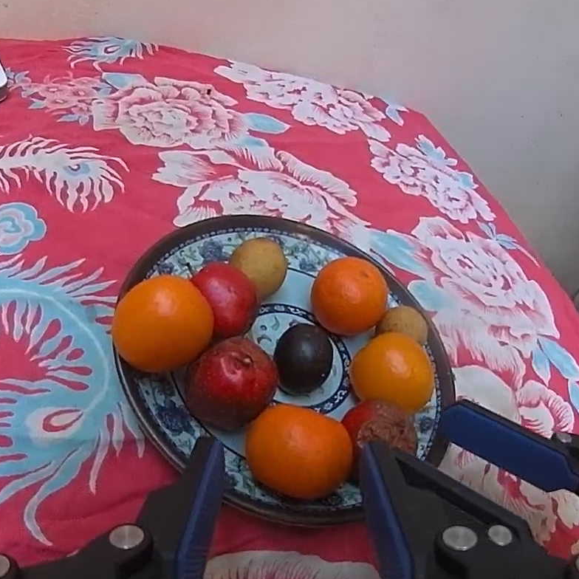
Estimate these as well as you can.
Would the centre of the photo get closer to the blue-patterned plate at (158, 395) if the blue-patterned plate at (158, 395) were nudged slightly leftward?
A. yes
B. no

B

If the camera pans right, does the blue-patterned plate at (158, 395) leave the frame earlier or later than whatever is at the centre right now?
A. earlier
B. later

A

